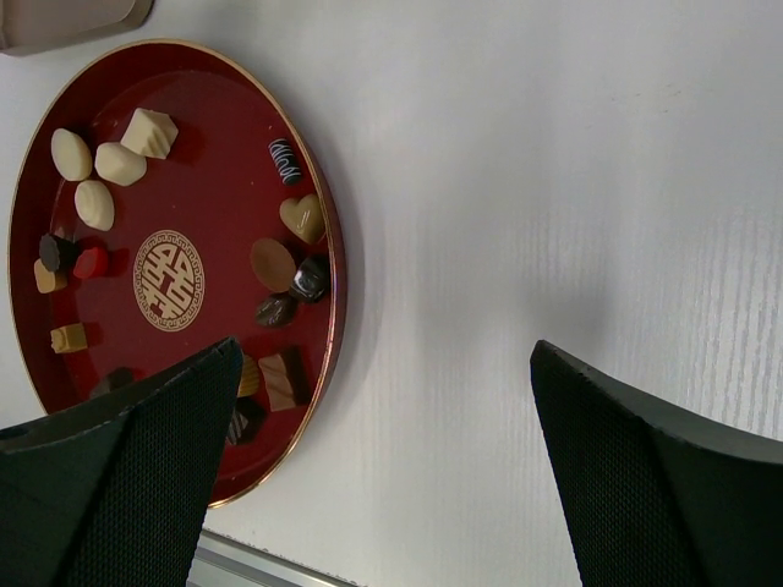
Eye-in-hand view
- Estimate the left/right move needed to align the gripper with the gold emblem.
- Left: 0.152m.
- Estimate the left/right move needed to align the gripper with the chocolate.
- Left: 0.048m.
- What is the forward (approach-axis) distance from the jaw tips to the gold emblem?
- 0.134m.
